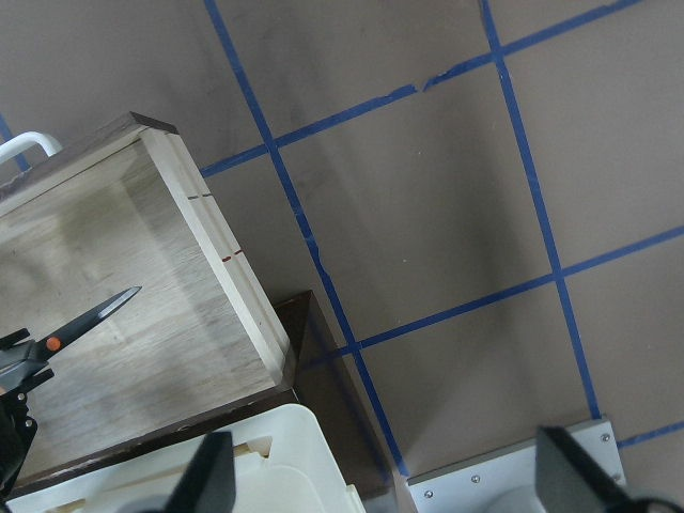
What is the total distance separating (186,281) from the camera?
1.375 ft

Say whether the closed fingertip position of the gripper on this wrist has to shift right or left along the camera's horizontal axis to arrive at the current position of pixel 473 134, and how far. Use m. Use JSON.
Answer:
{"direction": "right", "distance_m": 0.117}

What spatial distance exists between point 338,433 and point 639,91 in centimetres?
44.0

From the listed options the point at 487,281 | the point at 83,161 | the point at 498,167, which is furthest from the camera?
the point at 487,281

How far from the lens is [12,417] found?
0.324 metres

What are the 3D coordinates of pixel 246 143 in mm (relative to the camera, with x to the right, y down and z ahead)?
(-103, -111, 502)

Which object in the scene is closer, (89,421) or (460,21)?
(89,421)

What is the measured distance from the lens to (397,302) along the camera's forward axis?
550 millimetres

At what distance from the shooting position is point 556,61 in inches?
18.99

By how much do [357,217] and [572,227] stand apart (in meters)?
0.230

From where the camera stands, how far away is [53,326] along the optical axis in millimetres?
429

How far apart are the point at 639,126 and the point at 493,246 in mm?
188

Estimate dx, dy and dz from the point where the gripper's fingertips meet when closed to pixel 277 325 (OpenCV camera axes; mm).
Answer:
(-71, 1, 261)

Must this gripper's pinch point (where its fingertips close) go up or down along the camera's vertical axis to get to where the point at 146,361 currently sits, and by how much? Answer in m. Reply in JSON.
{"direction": "down", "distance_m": 0.035}

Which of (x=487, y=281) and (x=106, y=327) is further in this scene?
(x=487, y=281)

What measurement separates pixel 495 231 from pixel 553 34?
19.9 cm

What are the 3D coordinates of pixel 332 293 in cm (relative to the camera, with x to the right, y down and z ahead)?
(-1.7, 4.4, 54.6)

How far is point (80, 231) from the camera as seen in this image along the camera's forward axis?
416mm

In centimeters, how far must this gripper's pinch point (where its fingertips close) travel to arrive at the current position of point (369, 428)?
43.4

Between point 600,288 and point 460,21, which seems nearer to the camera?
point 460,21

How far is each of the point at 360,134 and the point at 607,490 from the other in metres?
0.429

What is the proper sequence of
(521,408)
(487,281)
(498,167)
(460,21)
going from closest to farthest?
(460,21)
(498,167)
(487,281)
(521,408)

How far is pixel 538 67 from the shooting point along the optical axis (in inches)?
19.06

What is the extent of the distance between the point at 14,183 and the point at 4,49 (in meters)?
0.222

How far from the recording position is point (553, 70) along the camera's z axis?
485mm

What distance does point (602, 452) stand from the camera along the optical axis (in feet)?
1.952

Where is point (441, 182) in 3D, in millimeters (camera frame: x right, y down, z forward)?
(98, -74, 514)
